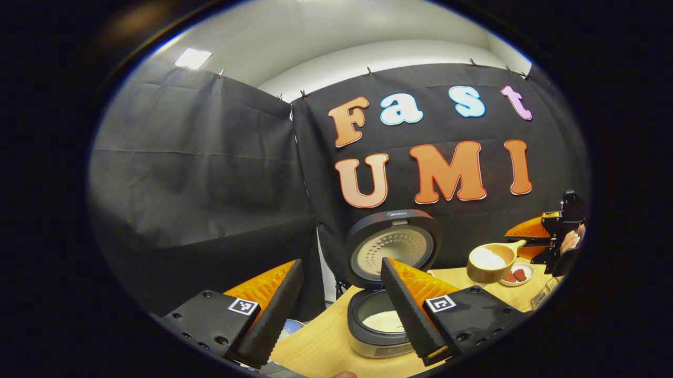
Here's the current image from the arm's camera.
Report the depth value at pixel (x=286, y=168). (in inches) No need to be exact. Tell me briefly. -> Around 39 inches.
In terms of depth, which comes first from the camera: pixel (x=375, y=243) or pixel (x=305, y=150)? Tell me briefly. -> Pixel (x=375, y=243), it seems.
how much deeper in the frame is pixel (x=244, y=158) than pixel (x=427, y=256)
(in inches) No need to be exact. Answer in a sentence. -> My estimate is 16 inches.
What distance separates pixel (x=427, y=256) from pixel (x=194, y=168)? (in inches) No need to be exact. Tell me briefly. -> Roughly 34 inches.
